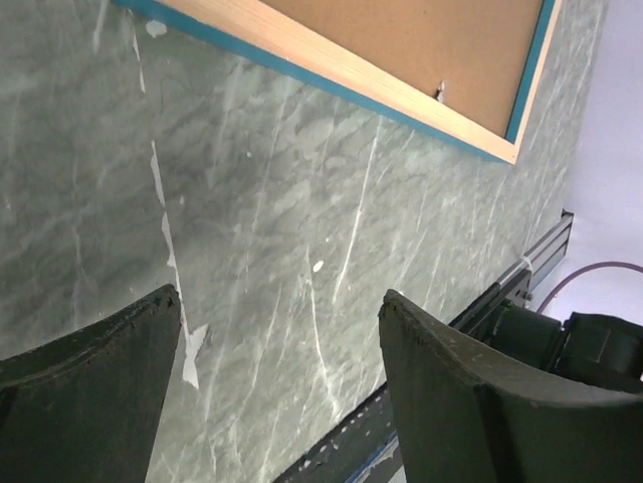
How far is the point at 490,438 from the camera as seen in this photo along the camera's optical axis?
0.07 m

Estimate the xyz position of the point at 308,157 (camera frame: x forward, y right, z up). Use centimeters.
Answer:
(21.4, -0.6, 4.1)

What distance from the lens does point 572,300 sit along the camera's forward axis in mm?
727

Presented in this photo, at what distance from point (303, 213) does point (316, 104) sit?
5.4 cm

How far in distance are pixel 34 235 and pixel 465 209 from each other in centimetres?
32.4

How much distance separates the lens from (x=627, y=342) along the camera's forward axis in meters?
0.41

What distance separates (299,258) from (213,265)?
55 millimetres

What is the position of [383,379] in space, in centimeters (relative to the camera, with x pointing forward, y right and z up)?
(34.5, 4.8, -10.9)

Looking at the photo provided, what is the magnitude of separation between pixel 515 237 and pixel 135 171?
454 millimetres

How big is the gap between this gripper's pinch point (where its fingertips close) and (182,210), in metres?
0.05

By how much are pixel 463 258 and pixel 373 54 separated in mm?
238

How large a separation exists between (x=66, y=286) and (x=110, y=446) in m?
0.07

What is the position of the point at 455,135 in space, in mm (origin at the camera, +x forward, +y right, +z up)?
(284, 86, 68)

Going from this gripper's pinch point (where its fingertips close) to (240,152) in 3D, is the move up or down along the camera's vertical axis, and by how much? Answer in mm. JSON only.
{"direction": "up", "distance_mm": 56}

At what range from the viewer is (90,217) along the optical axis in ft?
0.47

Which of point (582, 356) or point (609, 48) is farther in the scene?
point (609, 48)

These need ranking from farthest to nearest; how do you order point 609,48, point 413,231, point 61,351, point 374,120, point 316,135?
point 609,48 → point 413,231 → point 374,120 → point 316,135 → point 61,351

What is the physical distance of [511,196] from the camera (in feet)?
1.49

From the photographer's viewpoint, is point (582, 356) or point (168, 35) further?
point (582, 356)

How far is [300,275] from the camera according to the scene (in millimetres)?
234

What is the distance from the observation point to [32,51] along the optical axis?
118mm

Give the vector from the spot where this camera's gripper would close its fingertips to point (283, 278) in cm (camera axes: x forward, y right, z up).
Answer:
(7.6, -0.5, -0.1)

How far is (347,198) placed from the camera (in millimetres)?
246

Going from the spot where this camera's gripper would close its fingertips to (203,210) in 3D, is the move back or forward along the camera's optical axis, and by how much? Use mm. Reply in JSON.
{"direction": "forward", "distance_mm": 27}

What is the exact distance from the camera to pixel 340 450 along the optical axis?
1.053 ft

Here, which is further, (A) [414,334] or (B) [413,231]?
(B) [413,231]

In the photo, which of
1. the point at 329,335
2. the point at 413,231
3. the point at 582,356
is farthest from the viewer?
the point at 582,356
